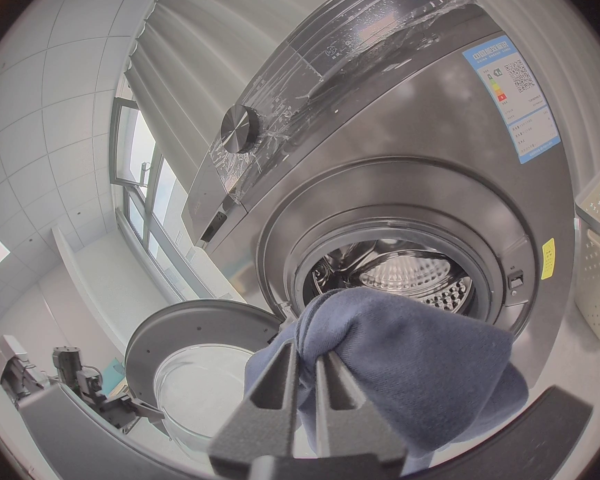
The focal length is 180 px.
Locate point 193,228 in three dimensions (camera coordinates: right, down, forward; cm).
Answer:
(-22.7, -2.6, 34.9)

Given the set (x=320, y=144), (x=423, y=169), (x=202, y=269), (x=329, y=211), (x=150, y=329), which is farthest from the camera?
(x=202, y=269)

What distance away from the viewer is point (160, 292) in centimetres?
282.9

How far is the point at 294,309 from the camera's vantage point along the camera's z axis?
34.4 cm

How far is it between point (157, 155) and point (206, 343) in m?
2.06

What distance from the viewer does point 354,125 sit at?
5.72 inches

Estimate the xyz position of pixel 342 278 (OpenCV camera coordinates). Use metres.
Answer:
(0.152, 0.137, 0.622)

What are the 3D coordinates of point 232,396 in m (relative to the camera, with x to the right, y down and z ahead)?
(-0.122, 0.280, 0.244)

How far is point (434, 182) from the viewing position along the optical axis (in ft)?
0.47

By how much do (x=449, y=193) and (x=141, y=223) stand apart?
3.53 m

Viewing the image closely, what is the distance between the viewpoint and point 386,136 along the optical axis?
13.8 centimetres

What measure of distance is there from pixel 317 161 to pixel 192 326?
344mm

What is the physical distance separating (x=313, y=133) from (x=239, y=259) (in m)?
0.26

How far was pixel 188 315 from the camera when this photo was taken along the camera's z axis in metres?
0.28

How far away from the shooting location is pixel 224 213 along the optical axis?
0.28 m

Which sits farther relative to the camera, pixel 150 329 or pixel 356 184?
pixel 150 329

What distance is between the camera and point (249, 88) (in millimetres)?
171

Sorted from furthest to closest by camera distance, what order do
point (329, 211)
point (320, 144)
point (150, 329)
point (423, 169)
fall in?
1. point (150, 329)
2. point (329, 211)
3. point (320, 144)
4. point (423, 169)

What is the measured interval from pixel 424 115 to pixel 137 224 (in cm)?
375.0

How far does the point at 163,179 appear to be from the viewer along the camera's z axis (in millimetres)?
1682

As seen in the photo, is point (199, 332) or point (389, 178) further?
point (199, 332)

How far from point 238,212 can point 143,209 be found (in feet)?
9.78
